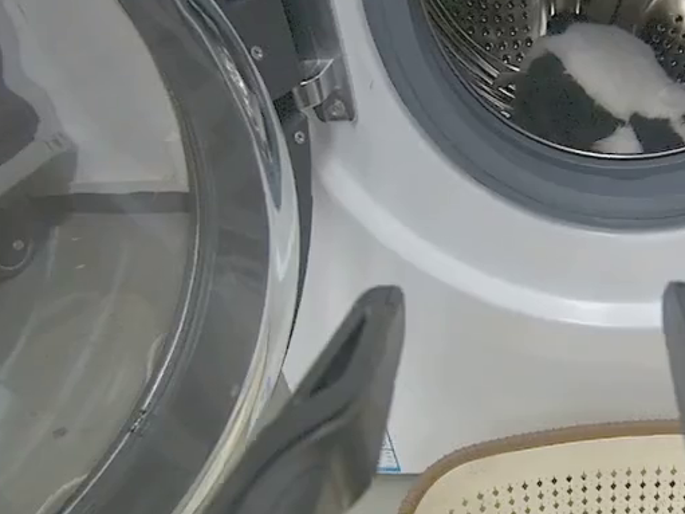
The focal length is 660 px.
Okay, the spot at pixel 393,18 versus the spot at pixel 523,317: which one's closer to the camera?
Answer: spot at pixel 393,18
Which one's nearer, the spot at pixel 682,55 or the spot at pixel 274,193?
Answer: spot at pixel 274,193
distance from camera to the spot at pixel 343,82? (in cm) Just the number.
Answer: 43.8
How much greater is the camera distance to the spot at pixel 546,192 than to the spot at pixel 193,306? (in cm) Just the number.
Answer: 8.1
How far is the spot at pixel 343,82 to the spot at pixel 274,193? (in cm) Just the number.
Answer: 17.3
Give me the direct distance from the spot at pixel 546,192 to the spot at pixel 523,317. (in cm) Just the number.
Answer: 10.4
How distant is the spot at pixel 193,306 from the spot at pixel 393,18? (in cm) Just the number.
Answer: 20.4
